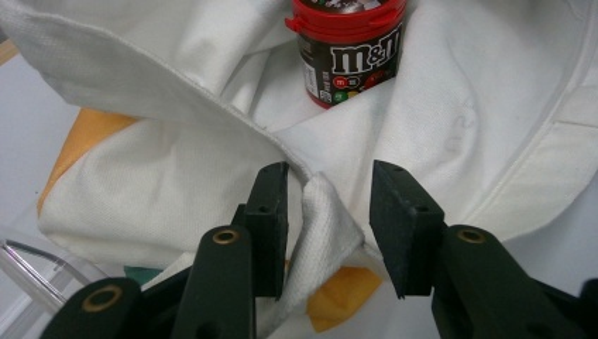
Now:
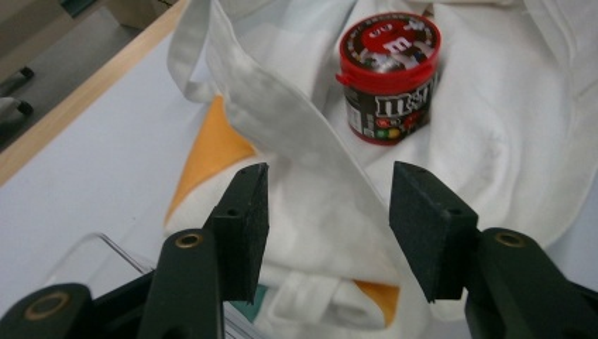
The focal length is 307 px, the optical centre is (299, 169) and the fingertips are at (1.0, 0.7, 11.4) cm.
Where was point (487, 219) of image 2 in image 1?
[448, 201]
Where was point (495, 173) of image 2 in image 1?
[462, 145]
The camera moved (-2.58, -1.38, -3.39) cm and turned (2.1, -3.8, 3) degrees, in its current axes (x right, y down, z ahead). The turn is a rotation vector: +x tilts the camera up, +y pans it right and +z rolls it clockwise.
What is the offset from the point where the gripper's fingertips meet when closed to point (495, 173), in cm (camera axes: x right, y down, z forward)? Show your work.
Same point in image 1: (462, 145)
Lens distortion: small
With the camera's turn undone = (462, 145) rotated by (-2.1, 3.8, -3) degrees = (487, 146)
Disparity in y = 146 - 173 = -27 px
Pixels from centre = 146 - 169 = -23 px
Depth = (focal length * move down - pixels from centre * move ahead) / disparity = (307 * (-1.38) - (-23) * (-3.39)) / (-27) = (-423.66 - 77.97) / (-27) = -501.63 / (-27) = 18.6 cm
Right of the camera = (x - centre x) * depth / focal length = (495 - 299) * 18.6 / 307 = 11.9 cm
Down from the camera = (y - centre y) * depth / focal length = (173 - 169) * 18.6 / 307 = 0.2 cm
From the fingertips = (right, down, depth) - fingertips = (11.9, 0.2, 18.6) - (1.0, 0.7, 11.4) = (10.9, -0.5, 7.2) cm
Between the fingers? no
